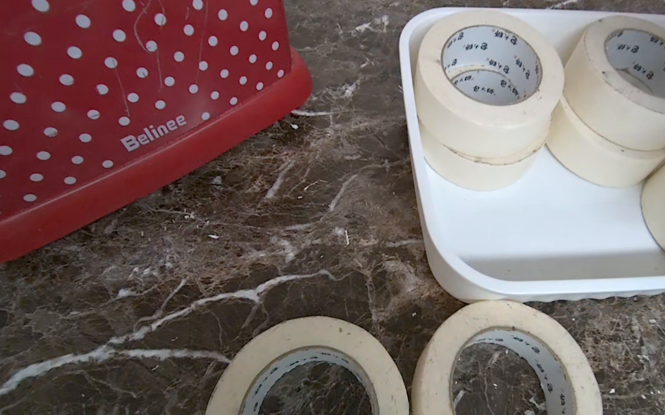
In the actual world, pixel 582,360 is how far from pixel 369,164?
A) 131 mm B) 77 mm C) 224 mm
C
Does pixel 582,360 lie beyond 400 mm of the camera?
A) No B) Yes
A
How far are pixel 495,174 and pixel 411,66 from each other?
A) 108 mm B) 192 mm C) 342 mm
A
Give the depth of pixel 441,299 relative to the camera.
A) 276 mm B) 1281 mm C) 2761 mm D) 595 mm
A
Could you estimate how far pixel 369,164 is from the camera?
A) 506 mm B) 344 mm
B
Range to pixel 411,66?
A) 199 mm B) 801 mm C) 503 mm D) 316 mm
D
